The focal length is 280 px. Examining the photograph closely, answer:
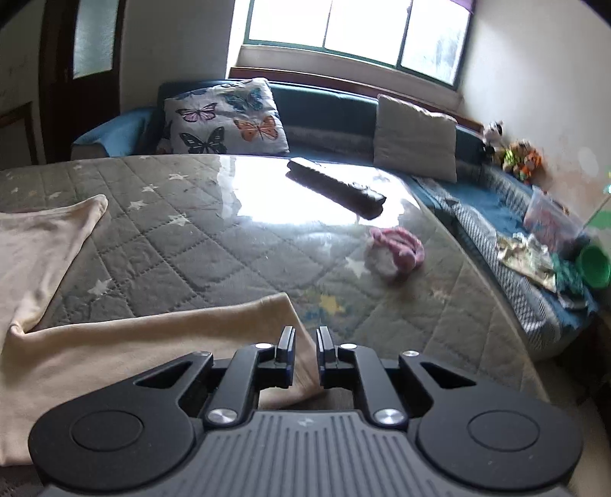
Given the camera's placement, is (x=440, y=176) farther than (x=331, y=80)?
No

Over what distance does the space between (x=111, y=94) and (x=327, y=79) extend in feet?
5.341

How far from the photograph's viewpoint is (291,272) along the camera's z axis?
0.250 metres

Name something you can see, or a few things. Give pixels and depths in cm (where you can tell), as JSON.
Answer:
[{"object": "butterfly-printed cushion", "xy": [225, 118], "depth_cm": 124.6}, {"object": "black remote control", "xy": [336, 187], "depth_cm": 39.0}, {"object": "plain grey cushion", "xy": [416, 138], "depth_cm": 154.2}, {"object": "dark teal corner sofa", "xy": [328, 111], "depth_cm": 153.8}, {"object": "green-framed window", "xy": [354, 30]}]

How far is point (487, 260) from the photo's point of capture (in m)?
1.034

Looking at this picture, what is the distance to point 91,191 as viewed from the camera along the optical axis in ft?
1.023

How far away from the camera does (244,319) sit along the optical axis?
0.174 metres

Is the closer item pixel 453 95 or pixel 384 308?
pixel 384 308

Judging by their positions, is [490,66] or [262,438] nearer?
[262,438]

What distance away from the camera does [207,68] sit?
1398 mm

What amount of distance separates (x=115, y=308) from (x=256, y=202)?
0.210 meters

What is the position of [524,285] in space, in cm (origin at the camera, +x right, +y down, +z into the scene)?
(85.9, 7.9, 86.9)

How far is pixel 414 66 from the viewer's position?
2.024 metres

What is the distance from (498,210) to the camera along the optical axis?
135.0 cm

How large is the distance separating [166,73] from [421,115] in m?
1.648

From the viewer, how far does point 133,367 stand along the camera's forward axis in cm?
13.8

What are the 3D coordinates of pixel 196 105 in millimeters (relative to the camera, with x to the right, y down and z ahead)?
(-559, -818, 1221)

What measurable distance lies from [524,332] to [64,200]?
4.319ft
